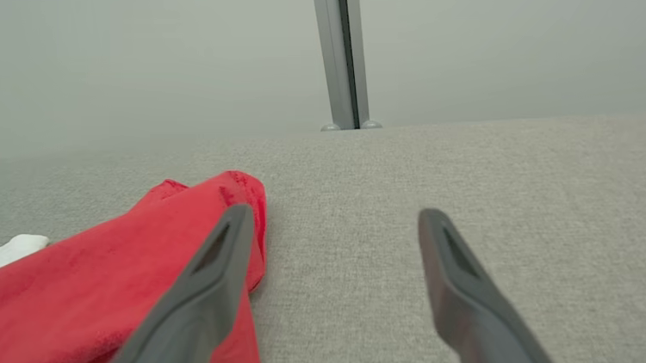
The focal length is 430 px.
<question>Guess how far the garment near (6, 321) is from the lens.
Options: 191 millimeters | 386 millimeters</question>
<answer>191 millimeters</answer>
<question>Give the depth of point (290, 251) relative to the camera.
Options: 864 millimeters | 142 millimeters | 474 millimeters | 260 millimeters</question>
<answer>260 millimeters</answer>
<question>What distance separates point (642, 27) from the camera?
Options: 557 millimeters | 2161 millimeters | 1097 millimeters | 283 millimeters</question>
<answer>557 millimeters</answer>
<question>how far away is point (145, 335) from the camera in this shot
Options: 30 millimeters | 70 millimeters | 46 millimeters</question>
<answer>70 millimeters</answer>
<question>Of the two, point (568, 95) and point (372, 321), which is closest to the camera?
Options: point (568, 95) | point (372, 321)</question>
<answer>point (372, 321)</answer>
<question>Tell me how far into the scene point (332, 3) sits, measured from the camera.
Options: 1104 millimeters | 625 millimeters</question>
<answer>625 millimeters</answer>
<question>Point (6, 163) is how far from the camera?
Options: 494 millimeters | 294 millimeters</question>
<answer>494 millimeters</answer>
